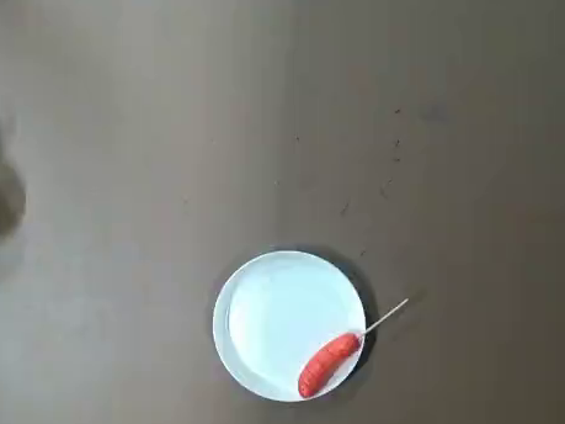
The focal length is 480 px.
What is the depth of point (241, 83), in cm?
56.1
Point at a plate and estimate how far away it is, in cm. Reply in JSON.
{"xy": [272, 319], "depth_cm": 58.7}
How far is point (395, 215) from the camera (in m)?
0.573
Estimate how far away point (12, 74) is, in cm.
56.7
